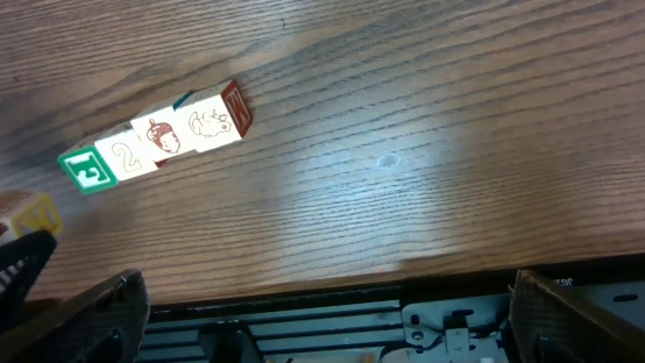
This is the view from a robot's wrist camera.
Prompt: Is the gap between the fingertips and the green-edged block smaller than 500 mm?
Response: yes

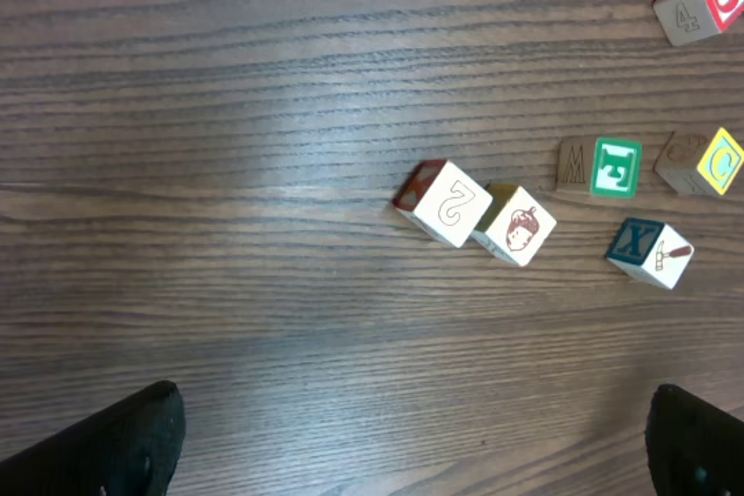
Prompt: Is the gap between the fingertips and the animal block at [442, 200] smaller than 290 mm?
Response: yes

